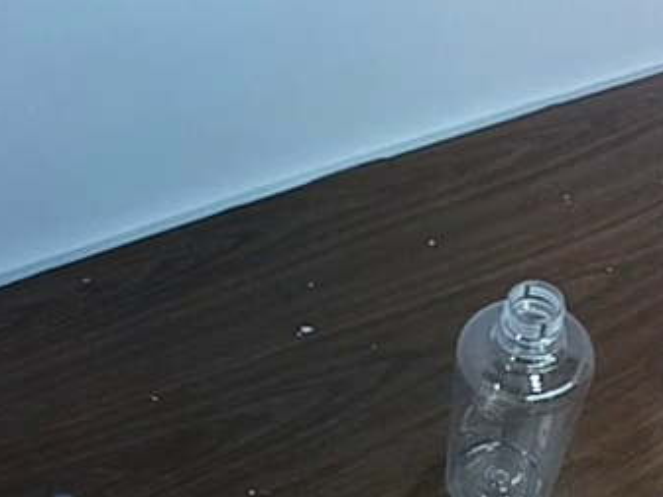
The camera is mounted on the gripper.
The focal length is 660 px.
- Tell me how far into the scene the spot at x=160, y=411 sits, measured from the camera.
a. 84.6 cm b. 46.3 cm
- b.
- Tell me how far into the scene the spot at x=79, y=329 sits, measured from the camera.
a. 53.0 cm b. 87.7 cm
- a.
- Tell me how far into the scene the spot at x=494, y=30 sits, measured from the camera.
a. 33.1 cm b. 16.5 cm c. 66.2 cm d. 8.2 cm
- c.
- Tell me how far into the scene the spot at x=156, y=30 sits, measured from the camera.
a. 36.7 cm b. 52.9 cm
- b.
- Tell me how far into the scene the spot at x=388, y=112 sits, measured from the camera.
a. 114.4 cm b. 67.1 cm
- b.
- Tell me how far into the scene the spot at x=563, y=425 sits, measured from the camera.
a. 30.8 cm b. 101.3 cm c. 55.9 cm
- a.
